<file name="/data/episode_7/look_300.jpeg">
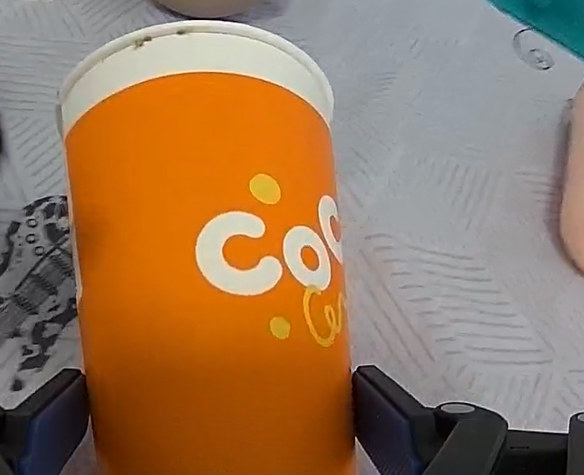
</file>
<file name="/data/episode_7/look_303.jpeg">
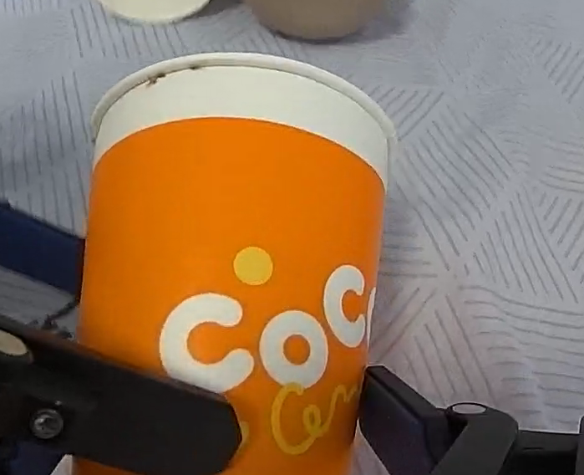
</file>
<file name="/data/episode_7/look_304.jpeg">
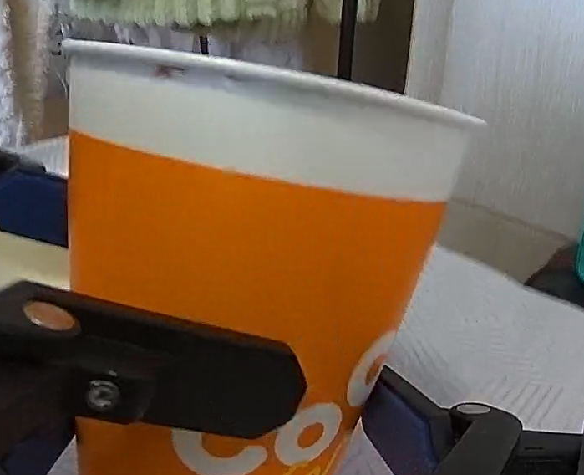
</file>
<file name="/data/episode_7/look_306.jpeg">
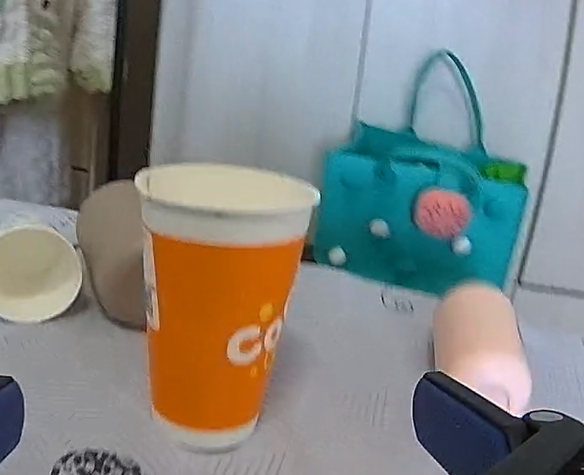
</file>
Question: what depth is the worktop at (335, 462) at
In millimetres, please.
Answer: 312 mm

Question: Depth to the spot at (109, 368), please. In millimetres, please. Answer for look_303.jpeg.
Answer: 87 mm

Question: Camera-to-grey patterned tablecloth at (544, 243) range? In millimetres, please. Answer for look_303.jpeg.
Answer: 220 mm

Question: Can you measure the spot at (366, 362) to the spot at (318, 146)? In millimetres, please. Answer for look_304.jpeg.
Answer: 46 mm

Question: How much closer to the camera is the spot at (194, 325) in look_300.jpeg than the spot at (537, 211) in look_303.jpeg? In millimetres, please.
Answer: 118 mm

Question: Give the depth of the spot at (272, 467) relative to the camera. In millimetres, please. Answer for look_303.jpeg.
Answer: 105 mm

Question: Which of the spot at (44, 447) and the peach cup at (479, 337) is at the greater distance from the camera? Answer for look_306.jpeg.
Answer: The peach cup at (479, 337)

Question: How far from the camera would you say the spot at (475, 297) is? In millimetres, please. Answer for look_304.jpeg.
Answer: 316 mm

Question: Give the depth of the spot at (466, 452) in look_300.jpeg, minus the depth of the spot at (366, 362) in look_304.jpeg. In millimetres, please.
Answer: -33 mm

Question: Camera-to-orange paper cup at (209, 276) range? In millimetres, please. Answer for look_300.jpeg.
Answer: 115 mm

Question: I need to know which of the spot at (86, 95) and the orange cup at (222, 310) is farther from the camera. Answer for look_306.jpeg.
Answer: The spot at (86, 95)

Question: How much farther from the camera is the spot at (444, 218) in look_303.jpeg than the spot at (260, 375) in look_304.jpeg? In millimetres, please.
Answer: 126 mm

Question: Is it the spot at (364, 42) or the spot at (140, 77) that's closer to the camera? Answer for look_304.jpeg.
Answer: The spot at (140, 77)

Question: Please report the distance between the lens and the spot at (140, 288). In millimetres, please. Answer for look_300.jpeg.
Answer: 116 mm

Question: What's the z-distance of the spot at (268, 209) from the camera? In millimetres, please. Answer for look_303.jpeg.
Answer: 119 mm

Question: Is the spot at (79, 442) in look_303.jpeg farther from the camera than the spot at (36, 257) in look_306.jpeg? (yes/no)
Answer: No

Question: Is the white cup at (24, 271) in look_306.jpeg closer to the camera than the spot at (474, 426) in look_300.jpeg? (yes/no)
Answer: No

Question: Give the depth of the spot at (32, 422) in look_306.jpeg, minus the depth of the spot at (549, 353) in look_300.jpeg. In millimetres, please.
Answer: 66 mm

